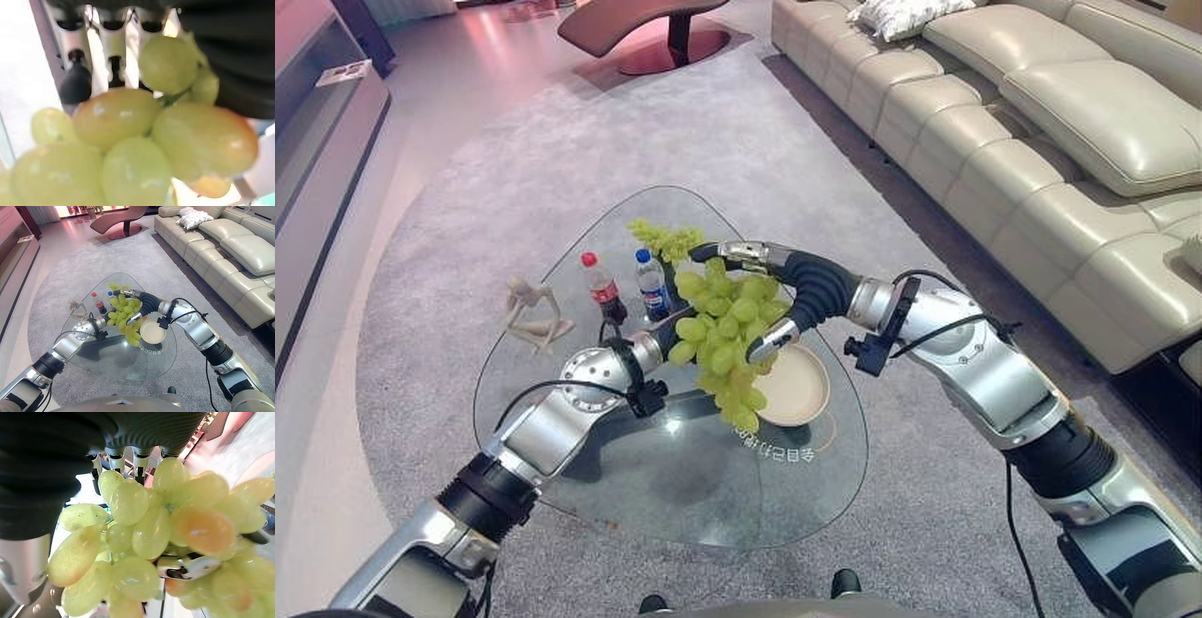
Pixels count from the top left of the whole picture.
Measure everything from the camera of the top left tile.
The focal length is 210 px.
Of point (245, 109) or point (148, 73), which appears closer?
point (245, 109)

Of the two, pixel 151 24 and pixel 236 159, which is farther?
pixel 151 24

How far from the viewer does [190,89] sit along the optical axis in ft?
0.333

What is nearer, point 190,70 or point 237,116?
point 237,116

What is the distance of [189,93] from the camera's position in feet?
0.333

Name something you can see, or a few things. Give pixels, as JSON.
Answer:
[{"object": "grapes", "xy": [127, 167]}]

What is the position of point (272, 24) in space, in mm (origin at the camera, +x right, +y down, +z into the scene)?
(33, -19, 52)

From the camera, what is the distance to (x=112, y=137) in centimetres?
8.4

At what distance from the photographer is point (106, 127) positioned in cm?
8.4

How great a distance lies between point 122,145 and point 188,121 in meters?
0.027

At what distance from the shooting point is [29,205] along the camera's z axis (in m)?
0.074

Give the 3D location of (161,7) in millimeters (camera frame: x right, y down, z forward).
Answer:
(9, -38, 85)

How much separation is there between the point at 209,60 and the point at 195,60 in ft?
0.093

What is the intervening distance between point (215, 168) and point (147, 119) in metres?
0.032

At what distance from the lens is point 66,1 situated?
8.7cm

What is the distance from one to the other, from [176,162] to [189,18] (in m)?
0.049

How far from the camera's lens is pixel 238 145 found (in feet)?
0.234

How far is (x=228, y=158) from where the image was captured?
7.1 centimetres
